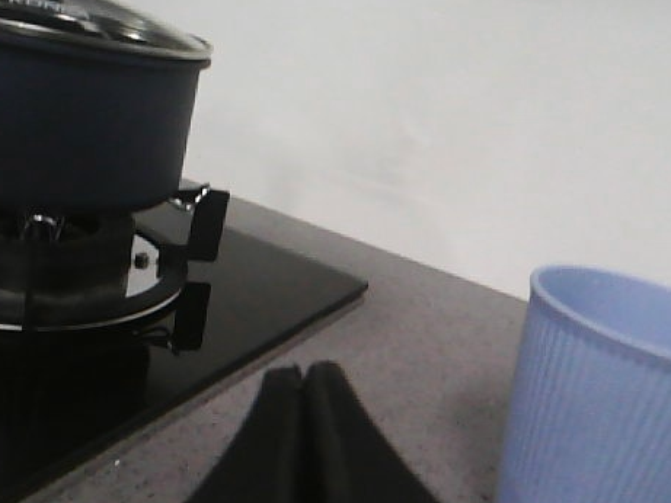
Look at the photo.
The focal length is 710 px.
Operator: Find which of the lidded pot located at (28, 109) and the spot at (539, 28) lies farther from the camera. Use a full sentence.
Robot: Between the lidded pot located at (28, 109) and the spot at (539, 28), the one lying at greater depth is the spot at (539, 28).
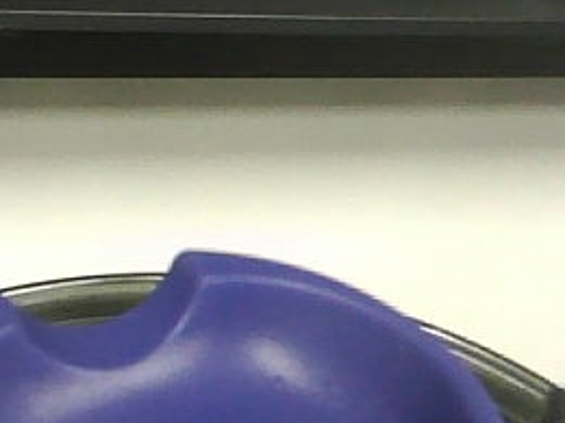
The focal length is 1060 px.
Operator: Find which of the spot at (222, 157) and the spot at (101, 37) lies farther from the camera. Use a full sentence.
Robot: Between the spot at (222, 157) and the spot at (101, 37), the one lying at greater depth is the spot at (222, 157).
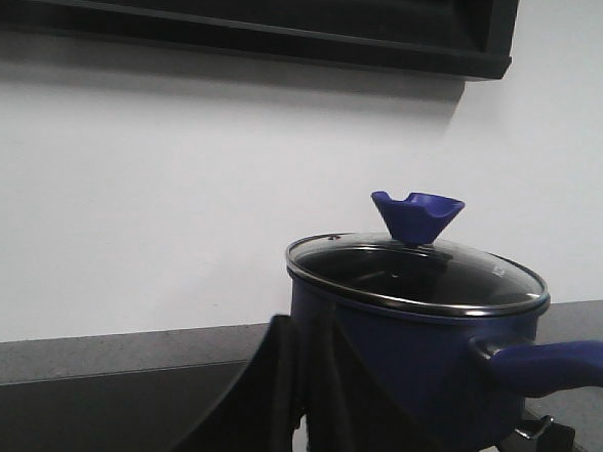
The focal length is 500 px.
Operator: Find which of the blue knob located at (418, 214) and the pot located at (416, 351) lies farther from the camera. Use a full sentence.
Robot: Between the blue knob located at (418, 214) and the pot located at (416, 351), the one lying at greater depth is the blue knob.
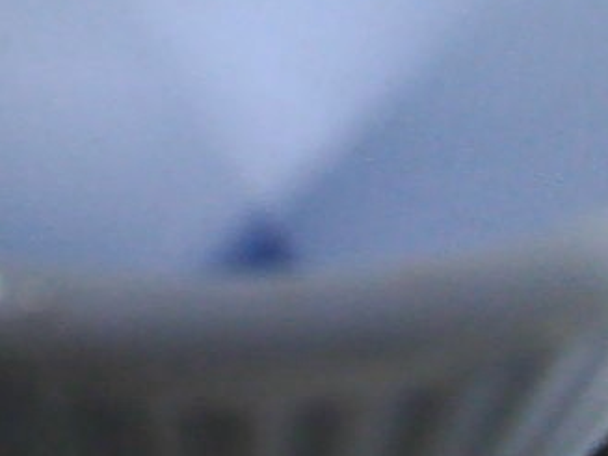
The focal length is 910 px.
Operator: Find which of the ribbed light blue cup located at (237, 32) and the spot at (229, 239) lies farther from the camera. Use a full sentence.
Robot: Between the ribbed light blue cup located at (237, 32) and the spot at (229, 239), the one lying at greater depth is the spot at (229, 239).
